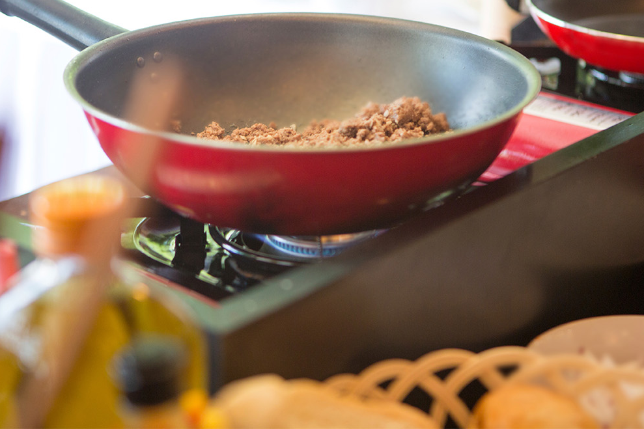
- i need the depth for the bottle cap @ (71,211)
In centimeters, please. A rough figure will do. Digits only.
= 55
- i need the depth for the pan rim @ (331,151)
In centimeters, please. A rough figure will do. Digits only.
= 68
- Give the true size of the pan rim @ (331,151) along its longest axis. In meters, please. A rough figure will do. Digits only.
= 0.27
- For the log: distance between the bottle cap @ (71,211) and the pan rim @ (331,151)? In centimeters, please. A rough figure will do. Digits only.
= 17
